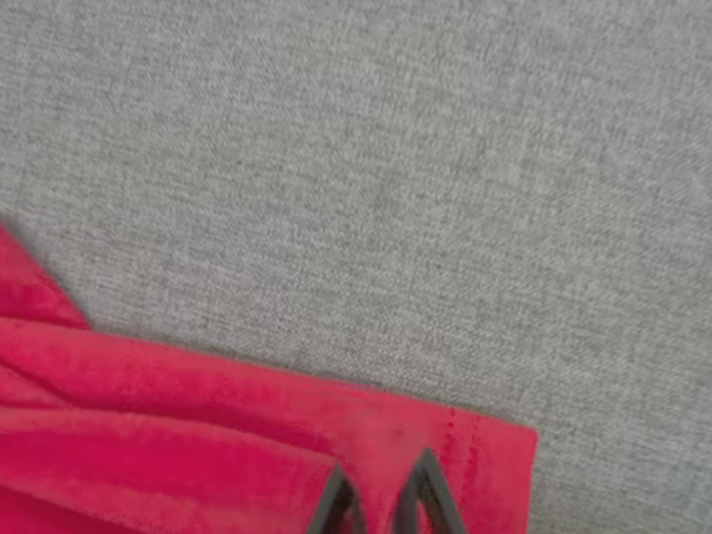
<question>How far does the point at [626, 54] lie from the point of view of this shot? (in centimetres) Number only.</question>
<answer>14</answer>
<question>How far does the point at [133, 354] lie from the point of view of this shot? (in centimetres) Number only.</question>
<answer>13</answer>
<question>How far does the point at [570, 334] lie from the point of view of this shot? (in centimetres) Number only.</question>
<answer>13</answer>
